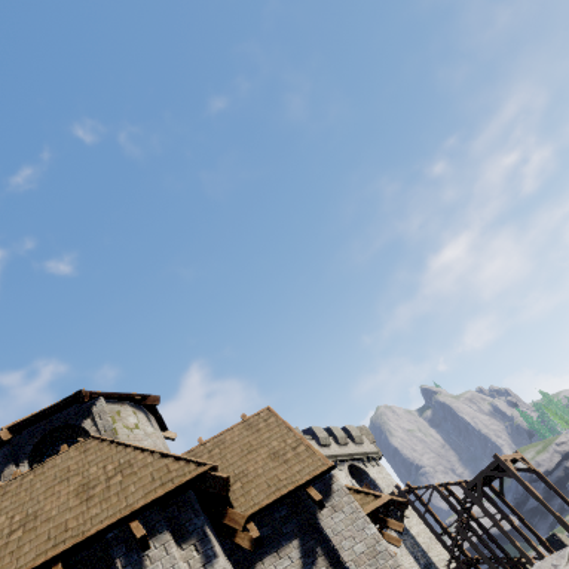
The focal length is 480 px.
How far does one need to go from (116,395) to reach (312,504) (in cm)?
710

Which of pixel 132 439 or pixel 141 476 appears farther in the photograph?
pixel 132 439

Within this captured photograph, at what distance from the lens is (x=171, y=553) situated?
22.7 feet

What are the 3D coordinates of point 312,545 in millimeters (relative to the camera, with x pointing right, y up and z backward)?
(581, -5873, -9825)

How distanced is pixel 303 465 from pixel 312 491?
2.69 ft

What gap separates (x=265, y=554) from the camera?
9702 mm

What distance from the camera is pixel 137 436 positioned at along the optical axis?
1333 centimetres

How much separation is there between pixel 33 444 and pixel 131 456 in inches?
230

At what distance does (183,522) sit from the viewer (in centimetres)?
744

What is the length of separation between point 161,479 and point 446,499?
31775 millimetres

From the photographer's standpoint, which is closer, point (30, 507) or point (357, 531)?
point (30, 507)

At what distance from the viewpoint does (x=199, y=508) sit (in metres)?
8.15

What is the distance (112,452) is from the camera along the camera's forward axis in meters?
9.30

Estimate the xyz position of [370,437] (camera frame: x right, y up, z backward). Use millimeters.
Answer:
(7733, -15303, -44275)

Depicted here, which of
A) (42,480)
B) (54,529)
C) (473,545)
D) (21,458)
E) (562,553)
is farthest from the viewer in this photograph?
(473,545)

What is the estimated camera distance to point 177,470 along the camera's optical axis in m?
7.87

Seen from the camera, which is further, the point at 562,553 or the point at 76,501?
the point at 76,501

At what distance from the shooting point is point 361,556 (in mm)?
9476

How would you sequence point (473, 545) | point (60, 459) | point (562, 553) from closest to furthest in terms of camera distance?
point (562, 553), point (60, 459), point (473, 545)

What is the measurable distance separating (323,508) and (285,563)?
1.41 m

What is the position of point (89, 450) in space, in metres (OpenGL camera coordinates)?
(-4.34, -3.92, -9.69)

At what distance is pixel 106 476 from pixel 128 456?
1.91 feet

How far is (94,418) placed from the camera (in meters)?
13.2
